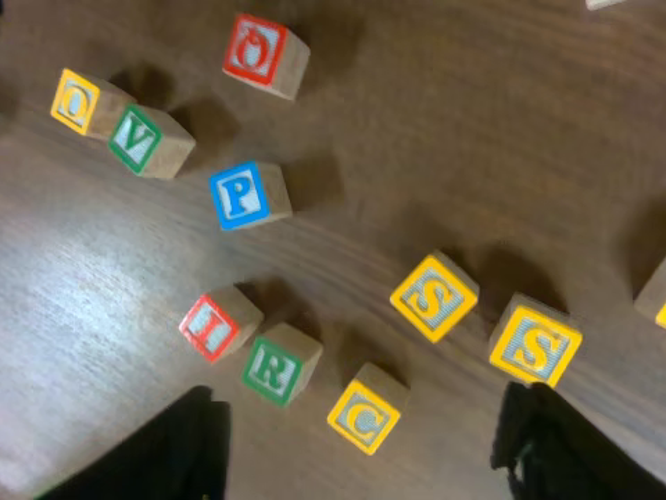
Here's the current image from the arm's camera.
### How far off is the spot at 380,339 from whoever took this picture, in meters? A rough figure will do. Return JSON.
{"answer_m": 0.25}

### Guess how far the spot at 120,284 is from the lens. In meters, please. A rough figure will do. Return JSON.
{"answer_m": 0.31}

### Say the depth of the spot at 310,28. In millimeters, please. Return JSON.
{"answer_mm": 249}

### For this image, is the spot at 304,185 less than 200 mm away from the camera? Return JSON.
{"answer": false}

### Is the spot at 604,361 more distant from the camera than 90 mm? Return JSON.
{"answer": true}

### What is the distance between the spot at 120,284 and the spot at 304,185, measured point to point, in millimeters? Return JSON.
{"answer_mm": 153}

